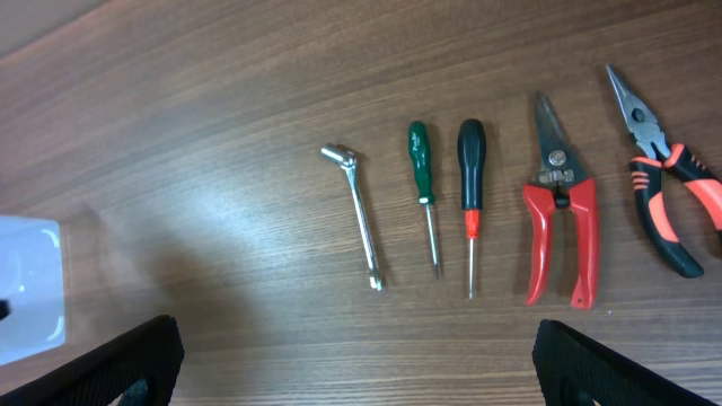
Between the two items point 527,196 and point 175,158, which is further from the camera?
point 175,158

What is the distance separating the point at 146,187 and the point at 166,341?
405mm

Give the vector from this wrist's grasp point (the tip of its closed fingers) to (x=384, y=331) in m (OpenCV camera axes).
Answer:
(0.024, 0.082, 0.235)

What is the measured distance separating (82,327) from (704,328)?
61.9 cm

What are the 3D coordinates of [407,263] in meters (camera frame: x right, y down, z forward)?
(0.045, 0.055, 0.328)

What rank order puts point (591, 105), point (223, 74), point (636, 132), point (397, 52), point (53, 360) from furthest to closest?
point (53, 360)
point (223, 74)
point (397, 52)
point (591, 105)
point (636, 132)

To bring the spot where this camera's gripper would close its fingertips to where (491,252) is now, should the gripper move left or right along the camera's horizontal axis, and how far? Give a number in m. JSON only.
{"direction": "right", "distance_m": 0.112}

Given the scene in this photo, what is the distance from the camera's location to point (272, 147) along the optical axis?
1.256 ft

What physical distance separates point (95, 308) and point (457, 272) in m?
0.433

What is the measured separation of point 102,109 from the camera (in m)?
0.470

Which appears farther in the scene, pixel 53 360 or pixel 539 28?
pixel 53 360

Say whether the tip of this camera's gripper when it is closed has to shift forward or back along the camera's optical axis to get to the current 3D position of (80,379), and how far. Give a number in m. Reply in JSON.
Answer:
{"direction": "back", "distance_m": 0.033}

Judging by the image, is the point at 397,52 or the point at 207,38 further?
the point at 207,38

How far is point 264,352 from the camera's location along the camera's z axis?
0.366 metres

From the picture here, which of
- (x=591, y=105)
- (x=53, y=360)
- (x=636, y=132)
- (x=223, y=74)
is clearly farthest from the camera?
(x=53, y=360)

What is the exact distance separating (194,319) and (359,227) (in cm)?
21.3

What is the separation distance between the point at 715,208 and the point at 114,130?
60.2 centimetres

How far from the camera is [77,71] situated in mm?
491

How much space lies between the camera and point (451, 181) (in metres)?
0.322

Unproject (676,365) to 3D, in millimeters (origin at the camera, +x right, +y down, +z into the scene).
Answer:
(229, 118, 261)

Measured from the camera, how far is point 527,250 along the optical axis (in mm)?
298

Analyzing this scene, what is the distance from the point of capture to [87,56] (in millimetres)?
487

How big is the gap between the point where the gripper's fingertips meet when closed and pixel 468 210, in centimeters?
22.9

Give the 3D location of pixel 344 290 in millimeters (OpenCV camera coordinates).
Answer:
(-12, 83, 345)

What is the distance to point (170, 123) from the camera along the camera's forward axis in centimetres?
43.0

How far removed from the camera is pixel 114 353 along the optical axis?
0.070 meters

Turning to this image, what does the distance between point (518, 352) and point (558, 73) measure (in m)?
0.232
